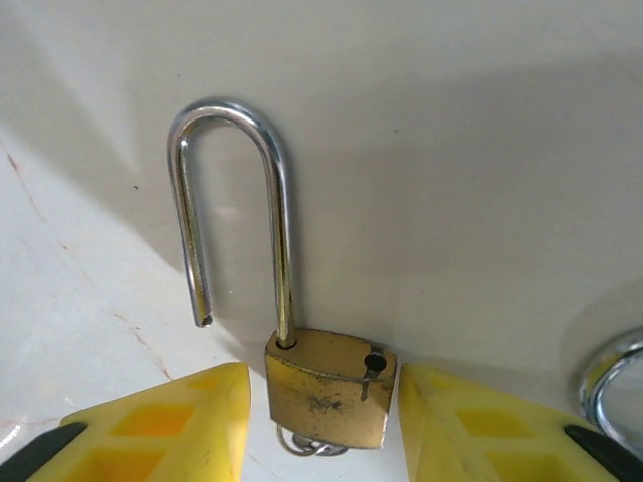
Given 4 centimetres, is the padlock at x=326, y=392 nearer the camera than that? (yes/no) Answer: no
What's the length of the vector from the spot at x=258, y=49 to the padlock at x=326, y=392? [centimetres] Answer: about 7.0 centimetres
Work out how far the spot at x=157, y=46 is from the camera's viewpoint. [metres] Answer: about 0.067 metres
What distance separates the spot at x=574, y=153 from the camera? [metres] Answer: about 0.060 metres
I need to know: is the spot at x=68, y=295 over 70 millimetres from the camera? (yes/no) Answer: yes
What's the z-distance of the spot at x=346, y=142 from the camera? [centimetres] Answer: about 6.8 centimetres
